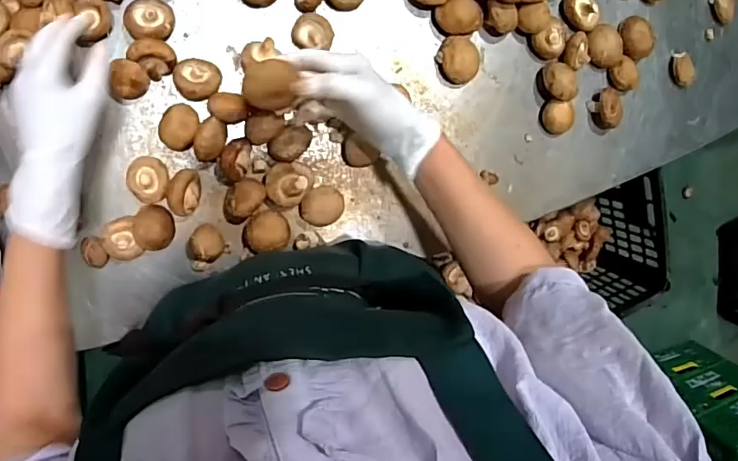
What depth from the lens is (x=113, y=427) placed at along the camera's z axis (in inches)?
10.04

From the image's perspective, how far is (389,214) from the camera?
56.0 centimetres

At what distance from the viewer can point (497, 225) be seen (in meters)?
0.433

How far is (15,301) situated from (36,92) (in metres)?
0.165

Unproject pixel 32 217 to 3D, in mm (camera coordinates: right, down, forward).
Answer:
(-248, -5, 338)

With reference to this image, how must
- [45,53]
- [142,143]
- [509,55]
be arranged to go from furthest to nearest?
[509,55], [142,143], [45,53]

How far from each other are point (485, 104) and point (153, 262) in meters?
0.388

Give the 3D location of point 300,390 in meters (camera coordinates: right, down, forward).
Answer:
(-0.032, 0.083, 0.265)

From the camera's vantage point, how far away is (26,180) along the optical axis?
33.7 centimetres

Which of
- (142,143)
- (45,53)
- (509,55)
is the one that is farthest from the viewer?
(509,55)

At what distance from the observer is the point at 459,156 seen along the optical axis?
0.434 m

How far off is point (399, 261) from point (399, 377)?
8.55 inches

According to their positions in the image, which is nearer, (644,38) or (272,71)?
(272,71)

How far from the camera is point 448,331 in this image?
28.9 cm

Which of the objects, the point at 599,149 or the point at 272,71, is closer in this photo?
the point at 272,71

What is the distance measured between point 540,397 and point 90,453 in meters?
0.242

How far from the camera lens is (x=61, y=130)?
1.106 ft

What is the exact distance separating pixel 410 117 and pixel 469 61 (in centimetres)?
15.0

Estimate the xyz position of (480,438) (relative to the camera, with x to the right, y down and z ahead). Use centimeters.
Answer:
(6.0, 10.1, 24.3)

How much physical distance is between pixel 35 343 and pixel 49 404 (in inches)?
2.03

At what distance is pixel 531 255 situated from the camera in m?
0.436

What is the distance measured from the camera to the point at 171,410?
25.4cm

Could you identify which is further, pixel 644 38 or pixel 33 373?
pixel 644 38
